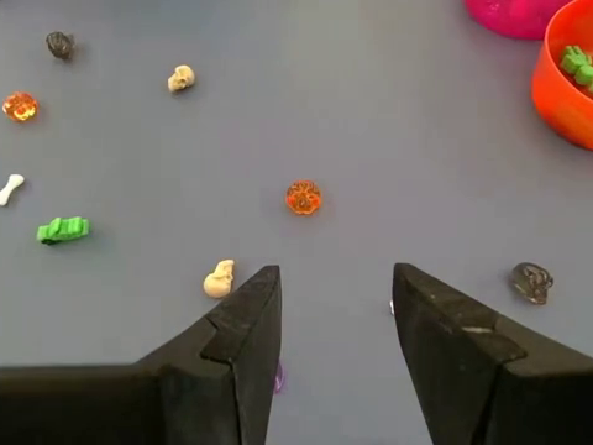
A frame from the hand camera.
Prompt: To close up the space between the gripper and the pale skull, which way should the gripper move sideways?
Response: left

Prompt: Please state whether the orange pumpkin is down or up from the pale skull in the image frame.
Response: up

